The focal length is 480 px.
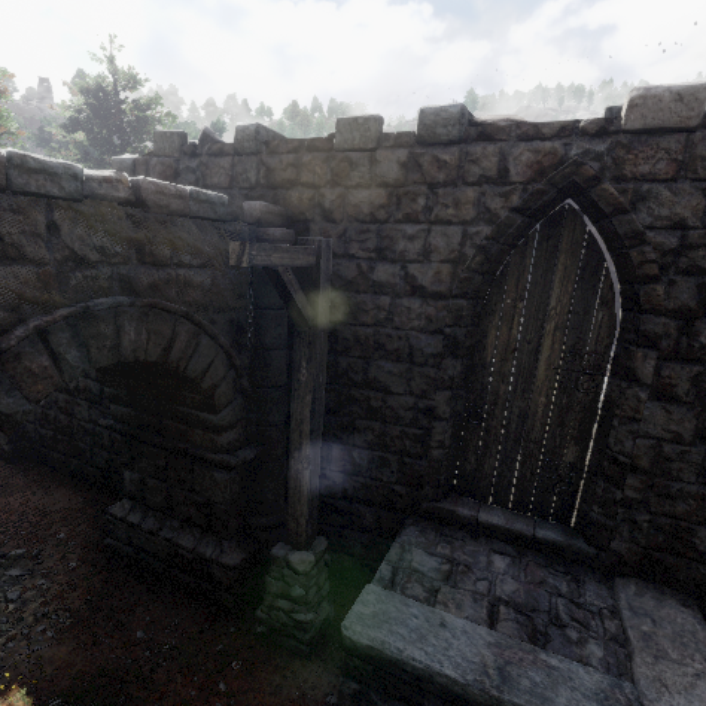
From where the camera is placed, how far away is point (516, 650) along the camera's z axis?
13.6 feet

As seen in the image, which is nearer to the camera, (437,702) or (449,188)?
(437,702)

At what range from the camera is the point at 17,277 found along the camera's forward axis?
10.9 feet

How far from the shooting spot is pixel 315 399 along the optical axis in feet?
17.1

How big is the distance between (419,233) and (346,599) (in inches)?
197

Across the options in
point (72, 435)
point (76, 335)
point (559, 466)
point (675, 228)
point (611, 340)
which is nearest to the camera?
point (76, 335)

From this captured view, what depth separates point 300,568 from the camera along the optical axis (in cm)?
540

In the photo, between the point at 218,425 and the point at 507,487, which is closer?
the point at 218,425

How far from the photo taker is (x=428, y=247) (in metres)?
5.62

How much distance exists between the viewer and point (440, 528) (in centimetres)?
611

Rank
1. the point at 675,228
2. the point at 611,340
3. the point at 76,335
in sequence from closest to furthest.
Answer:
the point at 76,335
the point at 675,228
the point at 611,340

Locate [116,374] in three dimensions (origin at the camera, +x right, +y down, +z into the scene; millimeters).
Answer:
(-3027, 283, 5925)

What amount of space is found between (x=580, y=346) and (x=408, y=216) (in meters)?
2.42

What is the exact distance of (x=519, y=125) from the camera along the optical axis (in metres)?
5.06

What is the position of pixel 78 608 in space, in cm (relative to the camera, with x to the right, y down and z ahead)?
(-351, 326, 574)

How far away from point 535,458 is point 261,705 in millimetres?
4147

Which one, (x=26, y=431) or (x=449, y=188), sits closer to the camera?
(x=449, y=188)

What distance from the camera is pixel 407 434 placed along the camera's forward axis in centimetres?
618

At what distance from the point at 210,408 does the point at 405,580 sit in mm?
2873

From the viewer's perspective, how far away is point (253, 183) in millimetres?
6279

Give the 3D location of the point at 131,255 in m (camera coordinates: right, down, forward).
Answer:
(-1.97, -0.86, 4.17)

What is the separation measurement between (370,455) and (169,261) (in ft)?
11.7

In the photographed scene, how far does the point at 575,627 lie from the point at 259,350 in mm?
4469
